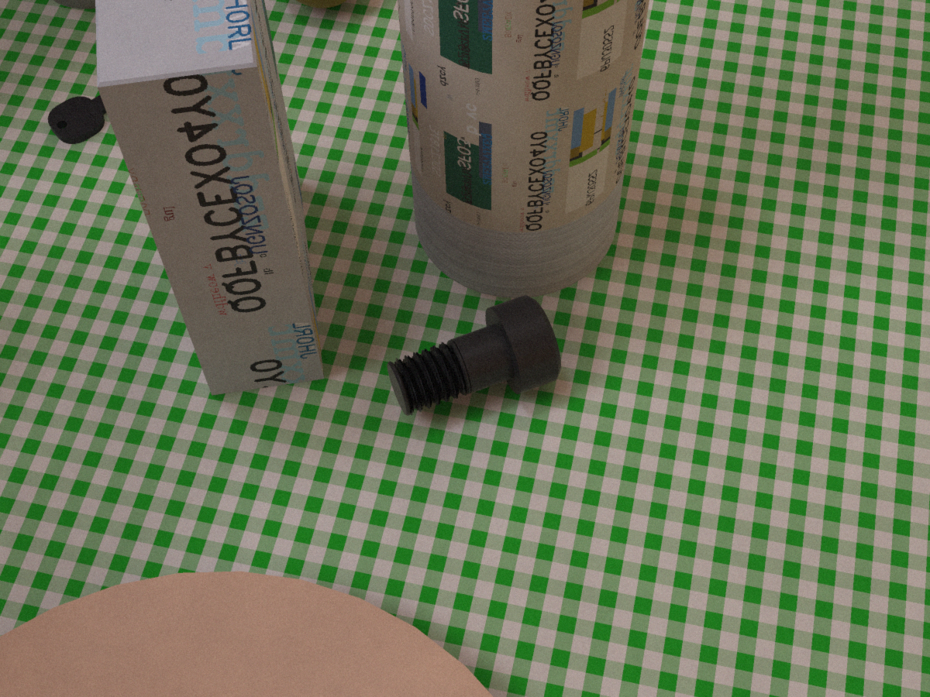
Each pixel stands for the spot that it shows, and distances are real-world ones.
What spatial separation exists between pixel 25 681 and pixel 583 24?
0.251 metres

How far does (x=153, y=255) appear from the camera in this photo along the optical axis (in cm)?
48.1

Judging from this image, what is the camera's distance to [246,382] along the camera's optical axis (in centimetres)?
44.6

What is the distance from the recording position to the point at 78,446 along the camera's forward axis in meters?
0.440

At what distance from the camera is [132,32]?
325 millimetres

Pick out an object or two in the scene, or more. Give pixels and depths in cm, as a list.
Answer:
- key (77, 119): 51.1 cm
- bolt (482, 358): 42.8 cm

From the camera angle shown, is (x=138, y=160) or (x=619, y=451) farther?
(x=619, y=451)

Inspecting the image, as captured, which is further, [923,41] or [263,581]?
[923,41]

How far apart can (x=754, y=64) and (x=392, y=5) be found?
0.498 ft

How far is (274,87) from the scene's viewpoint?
40.0cm

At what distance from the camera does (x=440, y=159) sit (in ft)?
1.372

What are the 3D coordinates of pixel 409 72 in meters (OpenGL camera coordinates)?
(-0.017, 0.085, -0.402)

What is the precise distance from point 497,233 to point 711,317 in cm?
8.6

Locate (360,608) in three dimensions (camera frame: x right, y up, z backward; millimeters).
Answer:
(-32, -79, -395)

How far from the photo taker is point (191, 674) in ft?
1.277

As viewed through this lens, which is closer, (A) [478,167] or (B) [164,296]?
(A) [478,167]

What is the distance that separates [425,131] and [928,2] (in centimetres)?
25.4

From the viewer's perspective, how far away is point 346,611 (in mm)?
394
